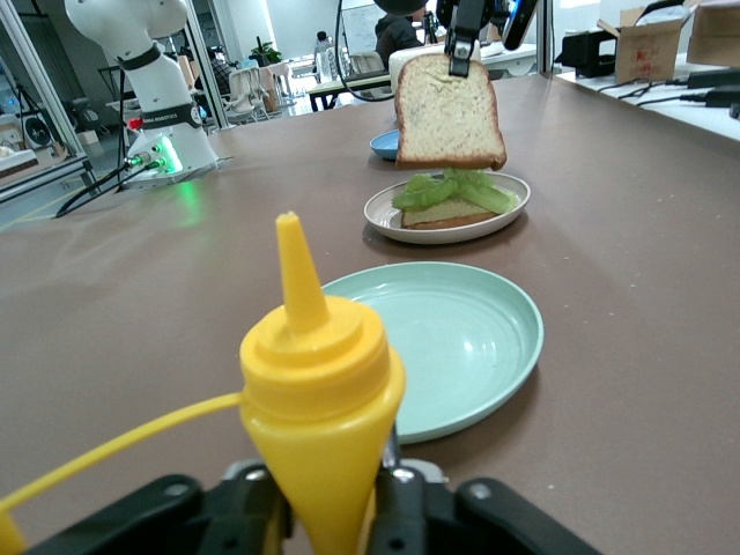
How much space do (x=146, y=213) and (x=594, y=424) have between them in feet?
2.631

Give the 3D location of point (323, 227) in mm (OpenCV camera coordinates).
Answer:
(-66, -69, 595)

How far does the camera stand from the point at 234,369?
35.4 centimetres

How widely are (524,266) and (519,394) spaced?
0.170 meters

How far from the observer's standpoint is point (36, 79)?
1.244 m

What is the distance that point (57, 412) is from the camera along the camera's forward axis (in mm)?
345

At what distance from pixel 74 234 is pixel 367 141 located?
61.2cm

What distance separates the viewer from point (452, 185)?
1.749 feet

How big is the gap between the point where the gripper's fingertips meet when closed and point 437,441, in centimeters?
11.3

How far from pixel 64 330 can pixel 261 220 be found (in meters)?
0.294

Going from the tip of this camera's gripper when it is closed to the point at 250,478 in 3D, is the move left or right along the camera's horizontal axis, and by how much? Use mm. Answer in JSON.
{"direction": "left", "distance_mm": 21}

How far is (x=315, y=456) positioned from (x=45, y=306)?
0.566m

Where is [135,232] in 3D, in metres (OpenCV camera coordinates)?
(-0.381, -0.075, 0.715)

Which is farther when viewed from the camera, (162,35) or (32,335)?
(162,35)

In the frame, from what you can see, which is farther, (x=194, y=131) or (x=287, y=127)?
(x=287, y=127)

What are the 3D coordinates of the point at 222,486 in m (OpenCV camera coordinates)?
(-0.039, 0.054, 0.116)

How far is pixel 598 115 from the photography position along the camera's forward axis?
88.6cm

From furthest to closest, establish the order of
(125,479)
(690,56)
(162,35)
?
(690,56) > (162,35) > (125,479)

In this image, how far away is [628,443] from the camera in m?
0.237

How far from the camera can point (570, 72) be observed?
143.4 cm

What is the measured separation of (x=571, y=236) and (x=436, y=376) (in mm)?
251

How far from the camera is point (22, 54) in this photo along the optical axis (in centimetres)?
120.8

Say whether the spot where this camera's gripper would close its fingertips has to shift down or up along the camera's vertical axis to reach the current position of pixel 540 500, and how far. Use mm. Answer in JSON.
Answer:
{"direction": "down", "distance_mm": 49}

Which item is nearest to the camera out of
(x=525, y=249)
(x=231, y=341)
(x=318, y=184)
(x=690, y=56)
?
(x=231, y=341)

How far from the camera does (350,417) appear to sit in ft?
0.320

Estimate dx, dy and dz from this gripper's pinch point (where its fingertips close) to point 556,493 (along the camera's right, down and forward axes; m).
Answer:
(0.102, 0.046, 0.056)
